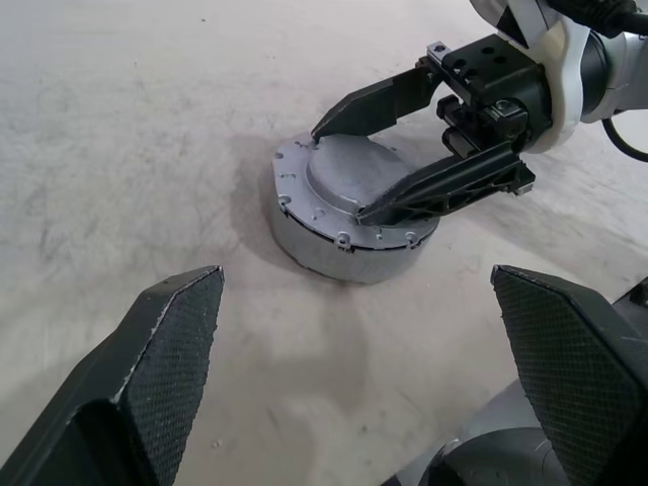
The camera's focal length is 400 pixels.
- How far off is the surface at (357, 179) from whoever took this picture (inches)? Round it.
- 8 inches
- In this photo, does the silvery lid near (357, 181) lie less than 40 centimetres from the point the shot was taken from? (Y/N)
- Y
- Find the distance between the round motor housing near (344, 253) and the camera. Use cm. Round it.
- 19 centimetres
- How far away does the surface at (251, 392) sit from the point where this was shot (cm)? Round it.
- 16 centimetres
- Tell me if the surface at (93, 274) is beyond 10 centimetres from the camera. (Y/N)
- Y
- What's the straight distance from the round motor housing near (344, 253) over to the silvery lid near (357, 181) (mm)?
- 38 millimetres
